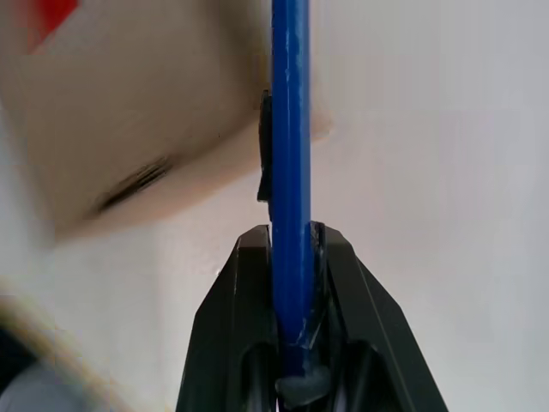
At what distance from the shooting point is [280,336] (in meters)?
0.06

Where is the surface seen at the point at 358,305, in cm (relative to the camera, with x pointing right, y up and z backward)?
(1.7, -1.9, -6.3)

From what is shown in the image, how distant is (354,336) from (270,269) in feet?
0.07

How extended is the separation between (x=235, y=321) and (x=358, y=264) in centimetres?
2.9

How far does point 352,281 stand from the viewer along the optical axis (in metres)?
0.07

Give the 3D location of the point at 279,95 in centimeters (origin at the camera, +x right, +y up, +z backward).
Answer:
(0.2, 2.2, -6.8)

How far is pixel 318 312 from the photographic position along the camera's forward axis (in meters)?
0.07

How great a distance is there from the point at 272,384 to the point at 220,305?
0.055 feet

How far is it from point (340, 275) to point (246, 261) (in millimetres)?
20

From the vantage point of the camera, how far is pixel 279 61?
0.07 m

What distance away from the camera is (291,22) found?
67 millimetres

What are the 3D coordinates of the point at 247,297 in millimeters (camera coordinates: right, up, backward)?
(-4, -18, -64)

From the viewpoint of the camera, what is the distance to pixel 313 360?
6.4cm

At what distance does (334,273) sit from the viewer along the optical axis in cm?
6.9

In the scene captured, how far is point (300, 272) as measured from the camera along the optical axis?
0.07 meters

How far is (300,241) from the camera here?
0.07 meters
